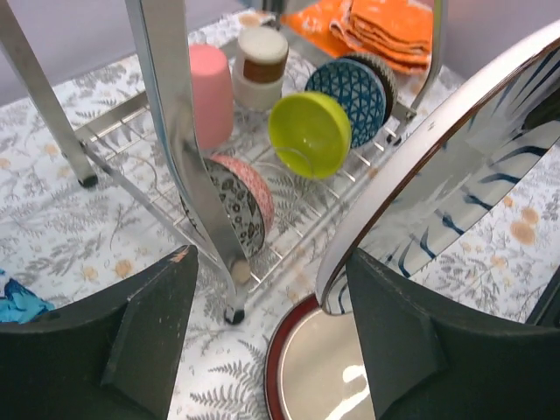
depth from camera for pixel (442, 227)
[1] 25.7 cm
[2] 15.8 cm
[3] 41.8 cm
1
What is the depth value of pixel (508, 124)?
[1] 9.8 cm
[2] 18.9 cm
2
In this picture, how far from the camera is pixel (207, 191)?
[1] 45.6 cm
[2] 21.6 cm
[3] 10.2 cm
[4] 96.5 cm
2
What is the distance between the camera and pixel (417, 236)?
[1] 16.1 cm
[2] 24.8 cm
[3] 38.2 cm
2
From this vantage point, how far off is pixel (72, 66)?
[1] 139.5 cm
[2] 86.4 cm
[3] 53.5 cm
3
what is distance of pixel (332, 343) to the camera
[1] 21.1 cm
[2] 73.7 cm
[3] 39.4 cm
3
